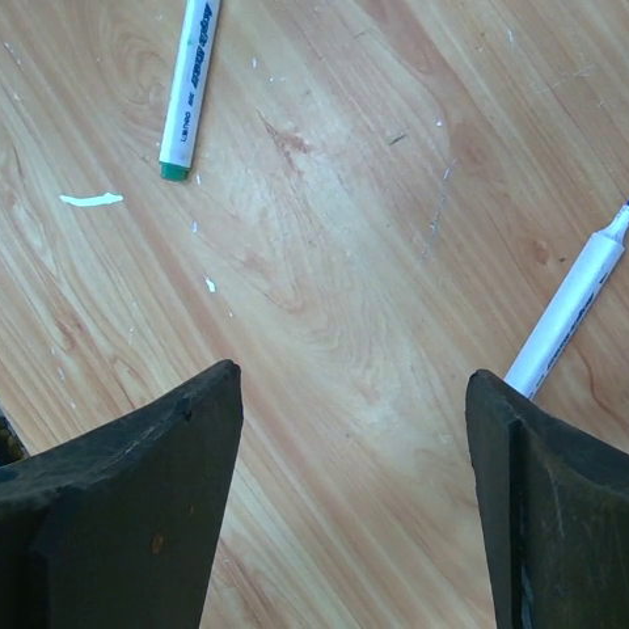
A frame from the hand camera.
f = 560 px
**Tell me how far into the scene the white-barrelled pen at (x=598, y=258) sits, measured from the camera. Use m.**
0.203 meters.

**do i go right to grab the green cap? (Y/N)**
N.

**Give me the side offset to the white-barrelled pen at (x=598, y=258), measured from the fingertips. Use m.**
0.087 meters right.

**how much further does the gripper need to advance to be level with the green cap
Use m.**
0.117 meters.

